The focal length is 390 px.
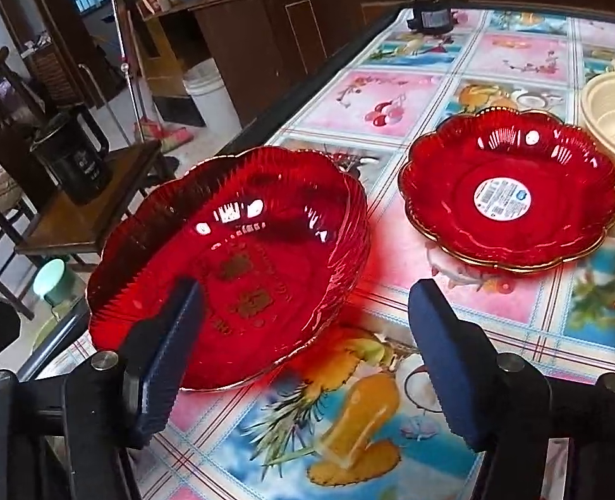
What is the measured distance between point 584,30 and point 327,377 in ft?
1.796

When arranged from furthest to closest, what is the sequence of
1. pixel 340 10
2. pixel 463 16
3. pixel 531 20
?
pixel 340 10 > pixel 463 16 > pixel 531 20

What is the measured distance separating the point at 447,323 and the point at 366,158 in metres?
0.252

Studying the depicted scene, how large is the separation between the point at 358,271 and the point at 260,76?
1511 millimetres

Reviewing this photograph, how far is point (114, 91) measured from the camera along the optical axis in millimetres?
3086

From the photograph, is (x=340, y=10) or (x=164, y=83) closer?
(x=340, y=10)

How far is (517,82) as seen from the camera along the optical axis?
33.9cm

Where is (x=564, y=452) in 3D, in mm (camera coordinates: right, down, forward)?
(121, 103, 139)

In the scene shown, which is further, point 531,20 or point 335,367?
point 531,20

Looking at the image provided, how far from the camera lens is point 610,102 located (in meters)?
0.243

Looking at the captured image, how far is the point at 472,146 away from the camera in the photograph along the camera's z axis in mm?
280

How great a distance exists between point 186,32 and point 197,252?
190.6 cm

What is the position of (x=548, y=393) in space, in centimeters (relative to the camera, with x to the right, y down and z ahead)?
(5.1, 3.3, 6.8)

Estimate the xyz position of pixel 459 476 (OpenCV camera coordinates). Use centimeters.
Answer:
(7.1, 11.1, 15.3)

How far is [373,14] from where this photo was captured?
3.913 ft

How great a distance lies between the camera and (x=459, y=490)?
0.148m

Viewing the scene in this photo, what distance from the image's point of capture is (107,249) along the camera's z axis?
27.0cm

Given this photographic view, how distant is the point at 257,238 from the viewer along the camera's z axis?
0.298 m

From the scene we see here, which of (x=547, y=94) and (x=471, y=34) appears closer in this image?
(x=547, y=94)

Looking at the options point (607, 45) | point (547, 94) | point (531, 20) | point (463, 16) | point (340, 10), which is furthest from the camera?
point (340, 10)

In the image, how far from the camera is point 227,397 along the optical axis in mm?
215

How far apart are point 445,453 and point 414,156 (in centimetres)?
20.0

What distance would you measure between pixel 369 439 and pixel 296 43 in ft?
4.830
